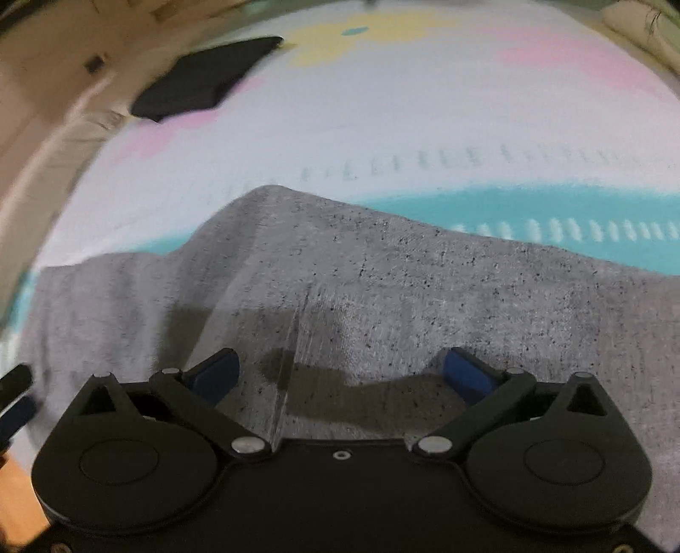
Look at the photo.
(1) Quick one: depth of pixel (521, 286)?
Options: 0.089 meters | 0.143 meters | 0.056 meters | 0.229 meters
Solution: 0.143 meters
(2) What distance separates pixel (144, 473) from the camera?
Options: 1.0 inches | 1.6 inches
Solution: 1.6 inches
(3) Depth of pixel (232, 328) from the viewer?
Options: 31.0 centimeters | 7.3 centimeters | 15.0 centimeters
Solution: 15.0 centimeters
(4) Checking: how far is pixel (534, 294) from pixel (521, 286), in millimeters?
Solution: 8 millimeters
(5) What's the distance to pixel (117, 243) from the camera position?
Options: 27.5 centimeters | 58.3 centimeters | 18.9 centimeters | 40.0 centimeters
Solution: 27.5 centimeters
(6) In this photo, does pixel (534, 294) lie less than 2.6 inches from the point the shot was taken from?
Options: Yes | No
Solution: No
